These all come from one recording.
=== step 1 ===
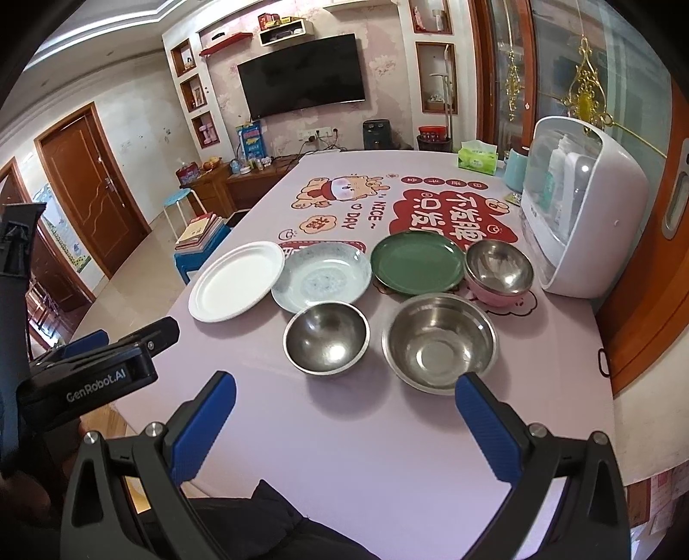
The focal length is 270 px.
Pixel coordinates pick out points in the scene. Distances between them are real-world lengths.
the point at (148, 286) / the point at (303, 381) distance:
237 cm.
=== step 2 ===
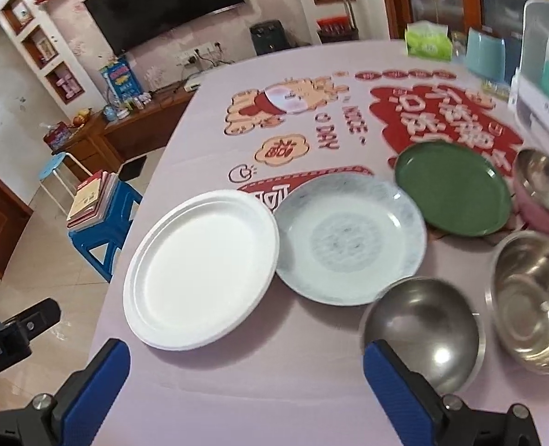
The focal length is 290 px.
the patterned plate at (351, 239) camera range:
33 cm.
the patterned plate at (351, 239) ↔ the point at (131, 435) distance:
35 cm.
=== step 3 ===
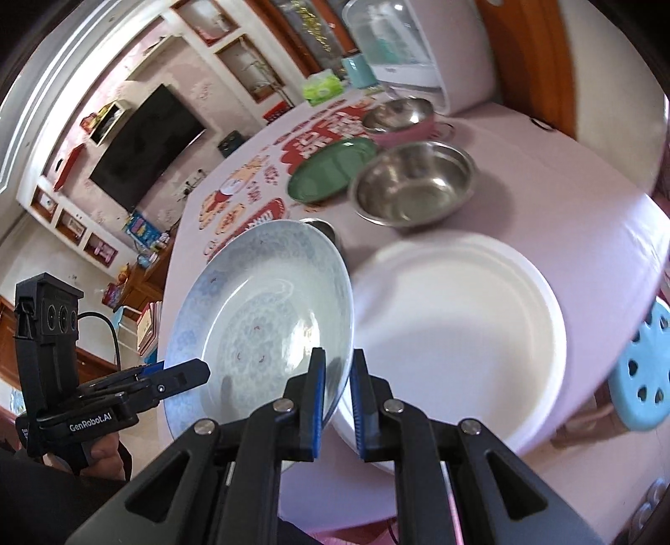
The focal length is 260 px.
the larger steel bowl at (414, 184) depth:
31 cm.
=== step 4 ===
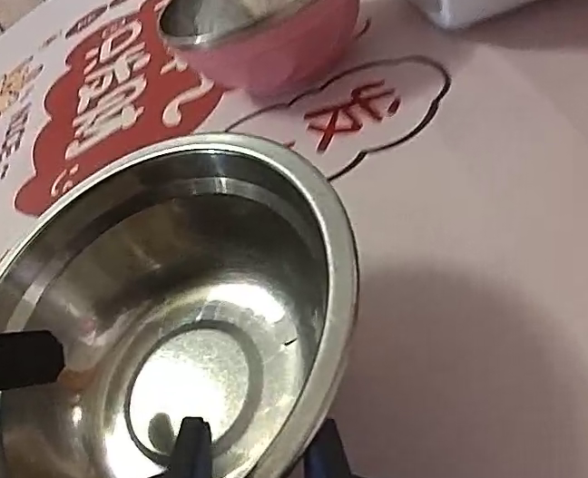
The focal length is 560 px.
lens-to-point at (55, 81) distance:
53 cm.
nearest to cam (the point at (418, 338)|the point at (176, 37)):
The point at (418, 338).
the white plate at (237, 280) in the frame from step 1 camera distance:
53 cm.
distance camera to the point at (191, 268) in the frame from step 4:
21 cm.
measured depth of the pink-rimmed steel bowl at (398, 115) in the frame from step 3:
34 cm.
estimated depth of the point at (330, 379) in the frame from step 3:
12 cm.
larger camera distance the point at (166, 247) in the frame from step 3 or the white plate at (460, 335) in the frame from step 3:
The point at (166, 247) in the frame from step 3.
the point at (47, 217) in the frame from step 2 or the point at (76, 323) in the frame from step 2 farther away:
The point at (47, 217) in the frame from step 2.
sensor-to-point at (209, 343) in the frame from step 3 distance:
20 cm.
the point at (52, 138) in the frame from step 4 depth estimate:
44 cm.
